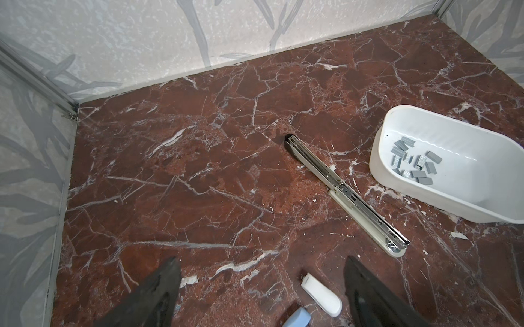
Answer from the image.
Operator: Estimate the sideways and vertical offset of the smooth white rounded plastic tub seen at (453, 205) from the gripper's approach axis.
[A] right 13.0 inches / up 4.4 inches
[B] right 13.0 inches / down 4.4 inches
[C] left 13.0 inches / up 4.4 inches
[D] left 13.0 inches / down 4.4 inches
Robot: B
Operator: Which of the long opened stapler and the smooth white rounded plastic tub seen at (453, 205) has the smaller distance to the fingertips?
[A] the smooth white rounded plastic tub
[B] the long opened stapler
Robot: B
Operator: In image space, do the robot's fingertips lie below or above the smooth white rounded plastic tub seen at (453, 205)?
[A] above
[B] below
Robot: B
